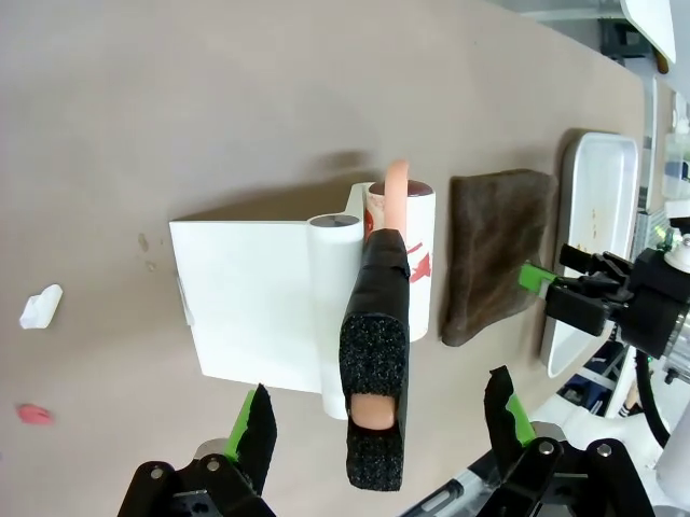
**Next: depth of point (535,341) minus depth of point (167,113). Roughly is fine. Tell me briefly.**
The range offset of point (535,341) beyond point (167,113) is 32 cm.

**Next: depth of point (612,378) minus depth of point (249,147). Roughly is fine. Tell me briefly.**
The range offset of point (612,378) beyond point (249,147) is 153 cm.

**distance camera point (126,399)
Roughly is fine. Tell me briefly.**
From the lens, point (126,399) is about 22 cm away.

